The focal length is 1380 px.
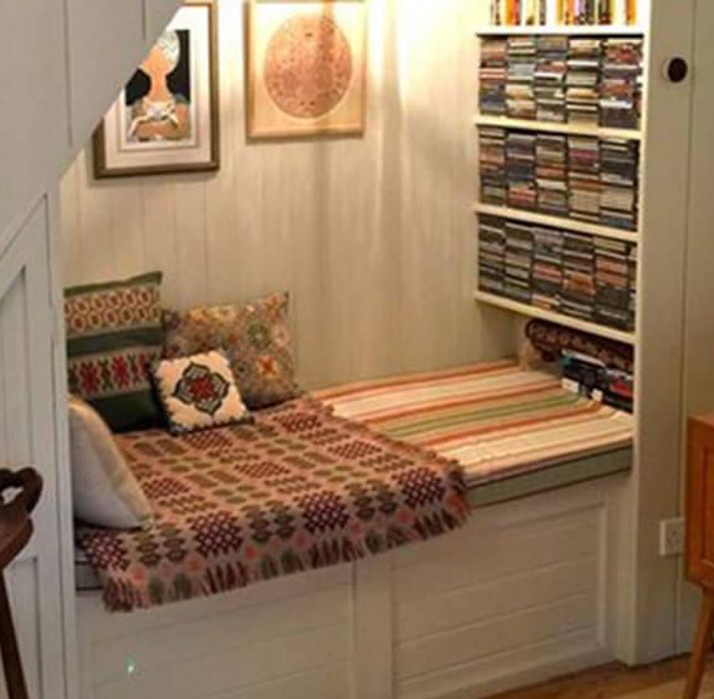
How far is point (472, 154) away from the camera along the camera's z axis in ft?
13.4

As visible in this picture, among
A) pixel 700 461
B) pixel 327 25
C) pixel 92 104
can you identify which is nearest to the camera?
pixel 92 104

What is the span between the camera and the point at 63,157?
2607mm

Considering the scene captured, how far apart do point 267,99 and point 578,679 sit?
1.73m

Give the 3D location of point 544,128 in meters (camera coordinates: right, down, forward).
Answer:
(0.51, -0.60, 3.79)

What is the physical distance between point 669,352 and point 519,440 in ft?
1.46

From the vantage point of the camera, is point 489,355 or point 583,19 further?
point 489,355

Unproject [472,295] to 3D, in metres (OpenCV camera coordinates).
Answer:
(0.35, -0.16, 4.17)

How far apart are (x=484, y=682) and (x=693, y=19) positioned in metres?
1.71

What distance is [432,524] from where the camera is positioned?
10.5 feet

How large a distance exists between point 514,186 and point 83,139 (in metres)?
1.66

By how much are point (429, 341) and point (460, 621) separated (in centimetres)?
99

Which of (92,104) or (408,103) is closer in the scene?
(92,104)

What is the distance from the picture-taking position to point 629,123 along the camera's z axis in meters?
3.49

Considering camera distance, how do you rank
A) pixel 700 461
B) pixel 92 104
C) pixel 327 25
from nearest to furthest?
pixel 92 104, pixel 700 461, pixel 327 25

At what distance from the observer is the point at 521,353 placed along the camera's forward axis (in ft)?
13.8

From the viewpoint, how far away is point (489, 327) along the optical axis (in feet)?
13.9

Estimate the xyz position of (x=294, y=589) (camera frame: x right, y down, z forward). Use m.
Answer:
(-0.14, 0.54, 3.12)

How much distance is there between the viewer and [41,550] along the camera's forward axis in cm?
272

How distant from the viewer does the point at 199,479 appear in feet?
10.3

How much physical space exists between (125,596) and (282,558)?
366 mm

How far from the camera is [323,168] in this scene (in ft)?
12.7
